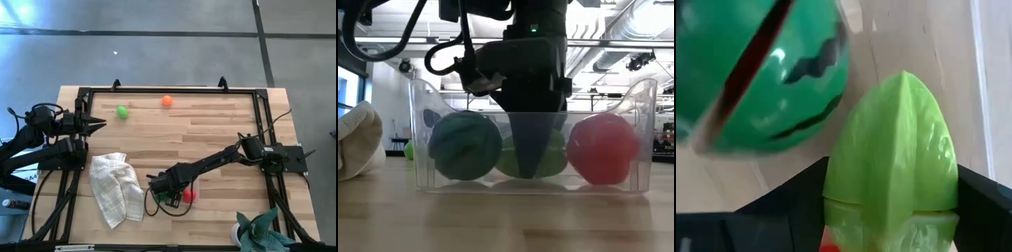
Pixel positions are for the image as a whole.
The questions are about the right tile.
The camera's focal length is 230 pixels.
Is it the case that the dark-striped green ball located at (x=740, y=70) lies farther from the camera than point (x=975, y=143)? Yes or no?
no
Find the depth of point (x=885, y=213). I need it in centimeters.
Point (x=885, y=213) has a depth from the camera of 7.2 centimeters.
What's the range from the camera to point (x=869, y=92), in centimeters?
In this image, the depth of point (x=869, y=92) is roughly 8.3 centimeters.
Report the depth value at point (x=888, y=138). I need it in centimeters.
The range from the camera to point (x=888, y=138) is 7.4 centimeters.
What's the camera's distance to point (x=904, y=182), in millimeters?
Measured from the camera, point (x=904, y=182) is 72 millimeters away.
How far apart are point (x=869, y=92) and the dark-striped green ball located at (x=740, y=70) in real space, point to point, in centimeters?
A string stretched from point (x=869, y=92) to the dark-striped green ball located at (x=740, y=70) would measure 4.3 centimeters.
